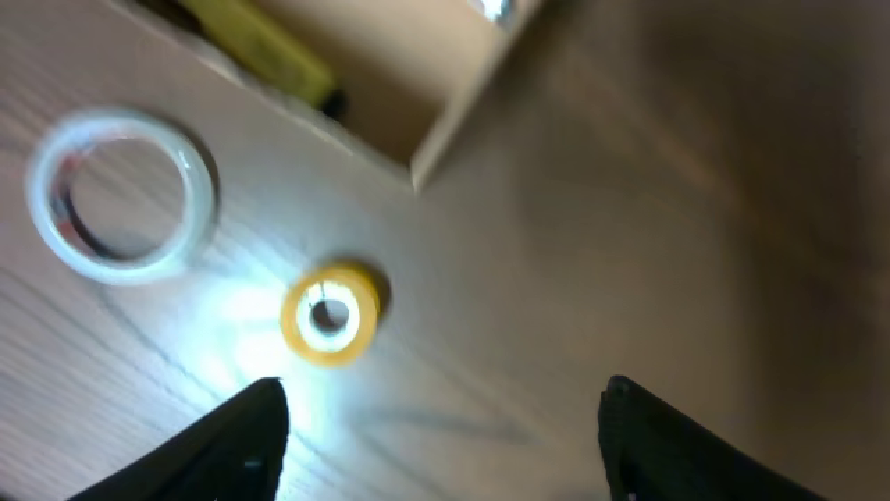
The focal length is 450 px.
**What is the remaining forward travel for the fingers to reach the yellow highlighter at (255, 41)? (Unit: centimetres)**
20.2

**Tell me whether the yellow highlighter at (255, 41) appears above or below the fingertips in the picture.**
above

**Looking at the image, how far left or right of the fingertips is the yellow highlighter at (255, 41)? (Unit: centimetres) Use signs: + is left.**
10.5

